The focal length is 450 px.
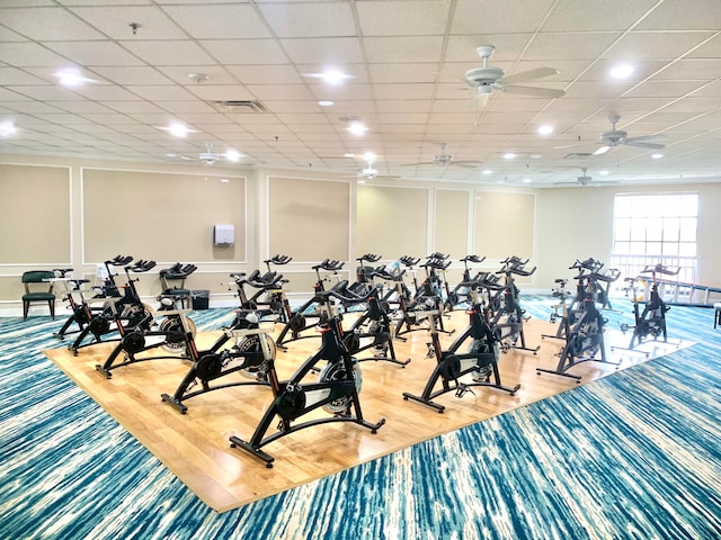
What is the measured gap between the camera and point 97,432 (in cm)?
350

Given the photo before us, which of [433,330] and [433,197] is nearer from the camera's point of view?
[433,330]

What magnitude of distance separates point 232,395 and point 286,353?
5.42 ft

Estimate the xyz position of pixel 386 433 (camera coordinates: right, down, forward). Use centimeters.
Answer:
(20, 127, 349)

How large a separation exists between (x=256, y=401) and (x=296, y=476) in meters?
1.47

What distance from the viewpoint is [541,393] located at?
4.53 meters

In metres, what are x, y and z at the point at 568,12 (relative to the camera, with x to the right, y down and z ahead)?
(1.36, -1.68, 2.95)

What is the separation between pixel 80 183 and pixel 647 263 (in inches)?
533

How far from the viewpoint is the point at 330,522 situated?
240 centimetres

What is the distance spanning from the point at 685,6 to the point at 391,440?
3.48 metres

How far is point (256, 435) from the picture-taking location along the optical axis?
312 cm

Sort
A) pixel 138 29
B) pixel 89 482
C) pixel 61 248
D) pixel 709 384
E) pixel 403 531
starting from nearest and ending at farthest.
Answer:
pixel 403 531 → pixel 89 482 → pixel 138 29 → pixel 709 384 → pixel 61 248

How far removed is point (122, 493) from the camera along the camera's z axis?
2.67m

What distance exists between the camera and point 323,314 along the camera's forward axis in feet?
12.7

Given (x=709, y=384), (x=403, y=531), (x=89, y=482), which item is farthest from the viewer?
(x=709, y=384)

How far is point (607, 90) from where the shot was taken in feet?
14.7

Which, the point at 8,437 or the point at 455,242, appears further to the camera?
the point at 455,242

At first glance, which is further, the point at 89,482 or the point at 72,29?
the point at 72,29

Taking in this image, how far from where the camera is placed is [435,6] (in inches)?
114

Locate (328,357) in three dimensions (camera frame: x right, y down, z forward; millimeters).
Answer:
(-239, 649, 3359)

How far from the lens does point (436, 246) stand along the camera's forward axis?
40.6 feet

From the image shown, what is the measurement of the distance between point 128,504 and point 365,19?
132 inches

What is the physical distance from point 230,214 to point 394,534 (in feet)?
28.0
